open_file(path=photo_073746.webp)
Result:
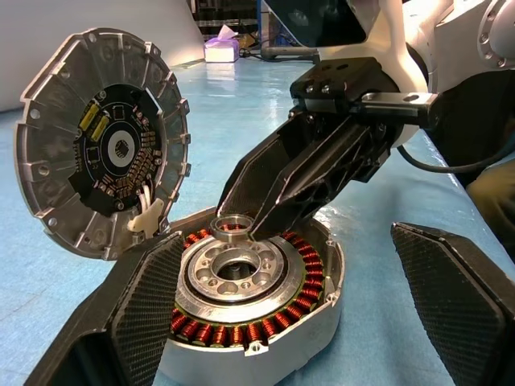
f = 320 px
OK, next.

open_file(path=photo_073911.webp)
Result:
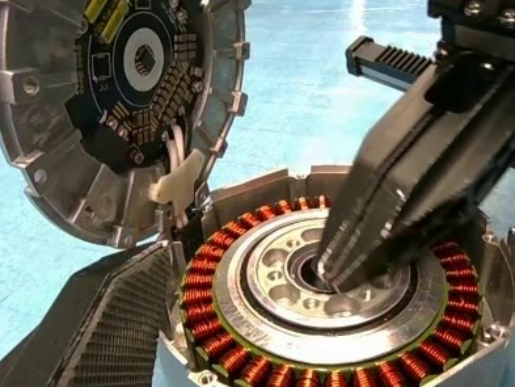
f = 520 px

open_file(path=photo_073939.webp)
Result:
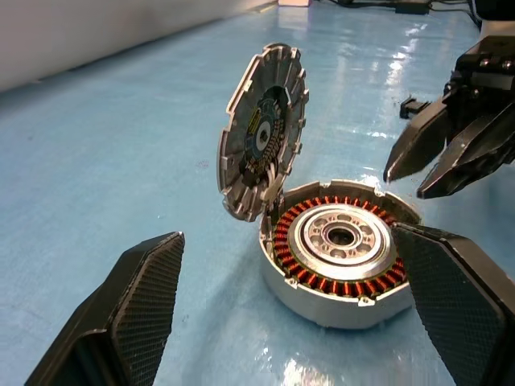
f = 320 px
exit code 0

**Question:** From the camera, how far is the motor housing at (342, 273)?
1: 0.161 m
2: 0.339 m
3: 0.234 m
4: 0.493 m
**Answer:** 1

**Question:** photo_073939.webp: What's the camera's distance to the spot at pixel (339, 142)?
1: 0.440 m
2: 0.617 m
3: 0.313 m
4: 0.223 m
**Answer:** 3

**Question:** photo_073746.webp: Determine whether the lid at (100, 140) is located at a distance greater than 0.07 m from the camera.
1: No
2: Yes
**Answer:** 2

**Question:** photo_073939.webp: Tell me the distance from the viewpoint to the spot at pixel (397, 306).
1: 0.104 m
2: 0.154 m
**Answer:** 2

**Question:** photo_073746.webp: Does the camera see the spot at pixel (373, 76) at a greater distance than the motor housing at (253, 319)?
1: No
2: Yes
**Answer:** 2

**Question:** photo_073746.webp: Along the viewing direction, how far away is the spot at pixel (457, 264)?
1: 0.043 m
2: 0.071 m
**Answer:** 2

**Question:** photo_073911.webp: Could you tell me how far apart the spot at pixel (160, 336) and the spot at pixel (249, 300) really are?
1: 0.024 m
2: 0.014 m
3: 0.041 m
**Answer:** 1

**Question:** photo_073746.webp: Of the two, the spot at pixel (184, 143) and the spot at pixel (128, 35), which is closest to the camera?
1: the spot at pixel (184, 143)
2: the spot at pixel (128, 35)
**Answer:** 2

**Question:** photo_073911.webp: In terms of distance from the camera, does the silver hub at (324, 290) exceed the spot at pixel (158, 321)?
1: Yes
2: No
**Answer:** 1

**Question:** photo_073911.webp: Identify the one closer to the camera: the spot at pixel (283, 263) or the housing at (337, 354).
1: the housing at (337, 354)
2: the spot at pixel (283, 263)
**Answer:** 1

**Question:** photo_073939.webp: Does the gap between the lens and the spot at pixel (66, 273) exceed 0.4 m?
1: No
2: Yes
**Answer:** 1

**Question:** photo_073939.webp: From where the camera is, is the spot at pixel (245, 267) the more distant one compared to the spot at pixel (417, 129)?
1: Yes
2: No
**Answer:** 1

